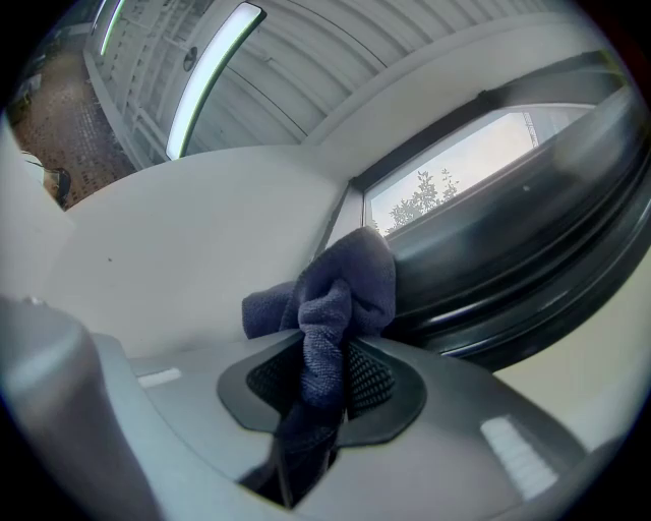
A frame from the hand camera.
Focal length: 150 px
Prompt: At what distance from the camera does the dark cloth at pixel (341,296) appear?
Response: ~8.9 centimeters

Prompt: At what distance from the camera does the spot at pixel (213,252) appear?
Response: ~15.6 centimeters

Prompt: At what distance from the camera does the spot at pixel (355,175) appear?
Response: ~84.2 centimeters

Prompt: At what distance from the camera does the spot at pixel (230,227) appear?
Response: ~18.8 centimeters

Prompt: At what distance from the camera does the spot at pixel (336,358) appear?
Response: ~8.2 centimeters

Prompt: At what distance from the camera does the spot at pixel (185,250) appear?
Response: ~13.3 centimeters

